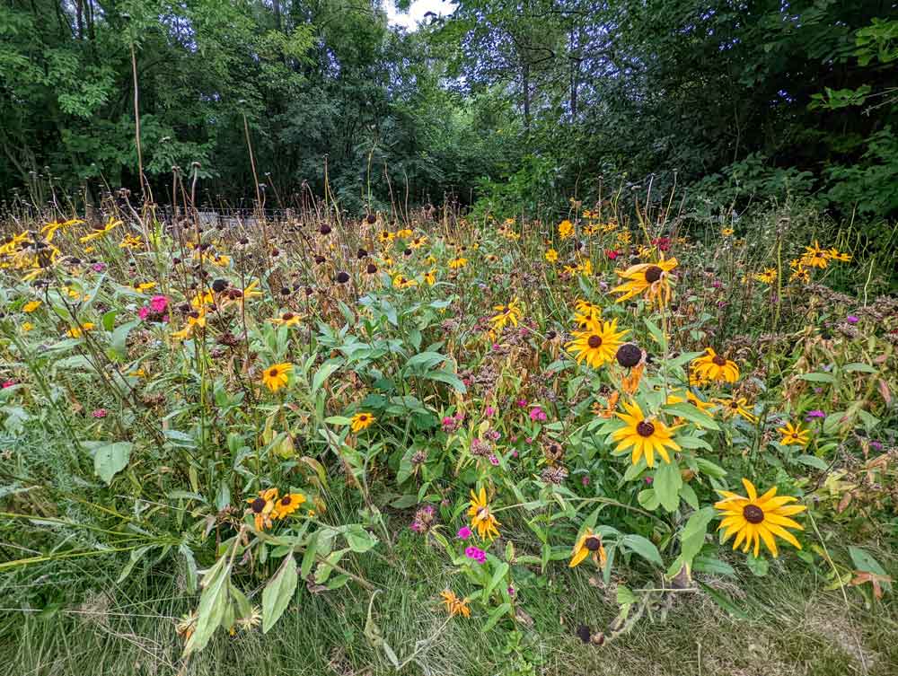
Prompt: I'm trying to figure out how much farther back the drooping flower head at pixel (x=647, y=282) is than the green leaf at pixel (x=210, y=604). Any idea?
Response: 15.6cm.

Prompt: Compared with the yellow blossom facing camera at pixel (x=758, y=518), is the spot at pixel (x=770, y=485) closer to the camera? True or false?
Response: False.

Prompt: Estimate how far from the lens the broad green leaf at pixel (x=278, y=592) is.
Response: 56.4cm.

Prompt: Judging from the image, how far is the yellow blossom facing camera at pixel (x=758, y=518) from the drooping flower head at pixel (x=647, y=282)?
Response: 30.9cm.

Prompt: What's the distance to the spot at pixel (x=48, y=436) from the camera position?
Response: 79.6cm.

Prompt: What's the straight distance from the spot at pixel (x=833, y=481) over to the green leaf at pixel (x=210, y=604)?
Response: 85.0cm.

